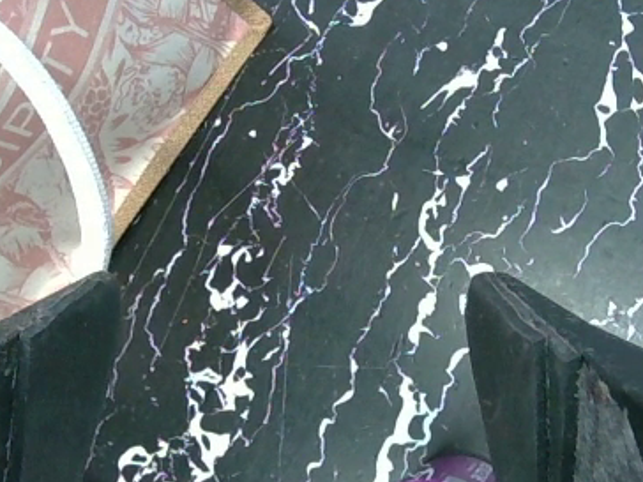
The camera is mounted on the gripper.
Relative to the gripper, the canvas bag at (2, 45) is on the left.
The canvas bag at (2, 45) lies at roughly 245 mm from the camera.
